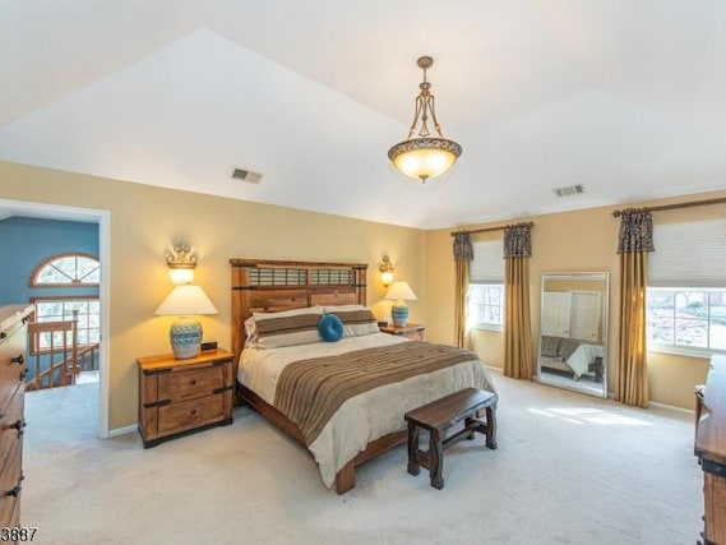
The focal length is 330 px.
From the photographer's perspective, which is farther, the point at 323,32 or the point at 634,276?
the point at 634,276

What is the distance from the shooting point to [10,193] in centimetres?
295

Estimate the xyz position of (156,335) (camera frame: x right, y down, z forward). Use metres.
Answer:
(-2.14, 0.65, 3.59)

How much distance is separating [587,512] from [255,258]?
3964 mm

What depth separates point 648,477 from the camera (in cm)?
247

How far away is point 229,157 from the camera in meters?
3.56

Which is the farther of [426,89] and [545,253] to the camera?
[545,253]

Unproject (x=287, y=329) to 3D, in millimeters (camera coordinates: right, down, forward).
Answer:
(-864, 668, 3937)

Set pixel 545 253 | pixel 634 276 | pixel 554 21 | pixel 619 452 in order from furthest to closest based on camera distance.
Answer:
1. pixel 545 253
2. pixel 634 276
3. pixel 619 452
4. pixel 554 21

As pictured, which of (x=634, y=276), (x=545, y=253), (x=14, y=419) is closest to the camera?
(x=14, y=419)

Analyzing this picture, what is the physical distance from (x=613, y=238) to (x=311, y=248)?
403 centimetres

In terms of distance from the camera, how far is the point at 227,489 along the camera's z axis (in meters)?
2.48

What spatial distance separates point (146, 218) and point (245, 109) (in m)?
1.57

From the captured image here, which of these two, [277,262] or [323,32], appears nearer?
[323,32]

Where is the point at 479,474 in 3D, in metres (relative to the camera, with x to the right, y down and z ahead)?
(0.91, 1.58, 2.58)

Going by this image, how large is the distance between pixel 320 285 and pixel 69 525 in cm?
331

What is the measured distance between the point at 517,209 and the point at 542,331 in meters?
1.85

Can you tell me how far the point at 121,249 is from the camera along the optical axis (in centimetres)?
341

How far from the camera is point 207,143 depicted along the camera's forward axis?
3331 millimetres

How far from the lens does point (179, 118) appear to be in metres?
2.99

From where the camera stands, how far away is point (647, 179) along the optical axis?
3692 millimetres

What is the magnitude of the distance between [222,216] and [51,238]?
451 centimetres

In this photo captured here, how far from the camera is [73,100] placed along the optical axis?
2672mm
